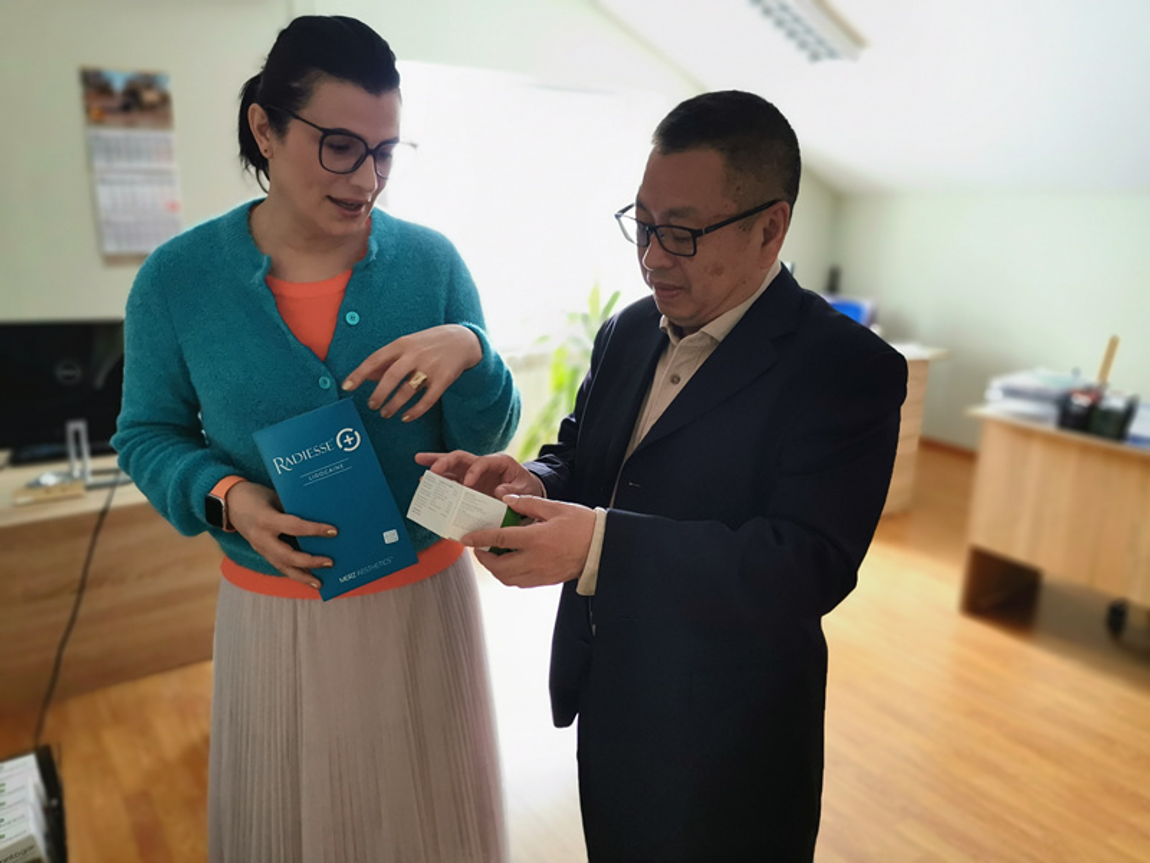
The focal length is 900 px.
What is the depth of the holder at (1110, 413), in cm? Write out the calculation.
Edge pixels: (1120, 393), (1104, 438)
Real size ≈ 15.1 cm
Size in the image = √((1120 - 1104)² + (438 - 393)²) = 48 px
Depth = focal length × real size / size in the image = 900 × 15.1 / 48 = 283.1 cm
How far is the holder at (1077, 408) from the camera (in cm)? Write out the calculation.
Edge pixels: (1087, 385), (1068, 429)
Real size ≈ 15.6 cm
Size in the image = √((1087 - 1068)² + (429 - 385)²) = 48 px
Depth = focal length × real size / size in the image = 900 × 15.6 / 48 = 292.5 cm
